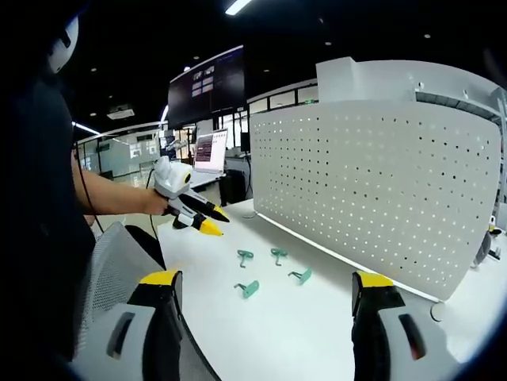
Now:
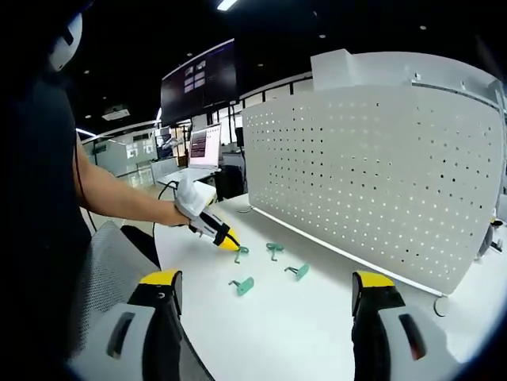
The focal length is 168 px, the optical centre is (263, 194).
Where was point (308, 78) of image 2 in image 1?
[313, 85]
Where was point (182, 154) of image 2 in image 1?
[185, 156]
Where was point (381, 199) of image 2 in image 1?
[382, 209]
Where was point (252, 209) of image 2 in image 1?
[256, 214]
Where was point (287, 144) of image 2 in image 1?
[294, 154]
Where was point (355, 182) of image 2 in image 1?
[358, 193]
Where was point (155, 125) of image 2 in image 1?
[159, 126]
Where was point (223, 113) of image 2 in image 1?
[227, 117]
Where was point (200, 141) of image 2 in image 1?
[205, 145]
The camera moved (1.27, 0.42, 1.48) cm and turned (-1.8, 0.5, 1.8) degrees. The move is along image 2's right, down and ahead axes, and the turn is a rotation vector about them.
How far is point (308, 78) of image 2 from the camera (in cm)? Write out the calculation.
Same point in image 1: (313, 85)
Lens distortion: too large to triangulate
Estimated depth: about 310.0 cm
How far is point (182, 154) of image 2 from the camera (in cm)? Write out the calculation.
Same point in image 1: (185, 156)
Lens distortion: too large to triangulate
Estimated depth: about 442.9 cm
